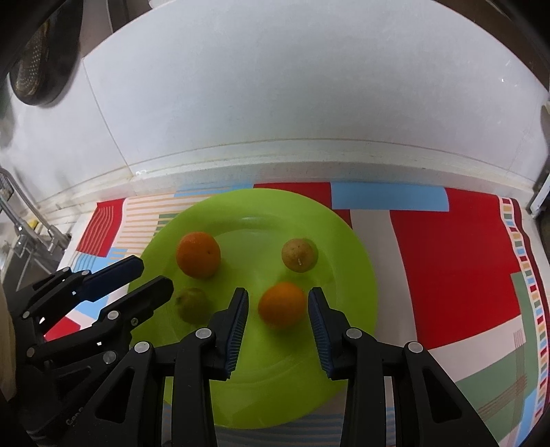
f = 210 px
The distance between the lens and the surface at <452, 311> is 5.4 inches.
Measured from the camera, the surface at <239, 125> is 7.8 inches away.
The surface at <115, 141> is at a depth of 7.9 inches.
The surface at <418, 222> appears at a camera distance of 7.7 inches.
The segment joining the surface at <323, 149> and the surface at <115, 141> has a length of 10.7 inches.
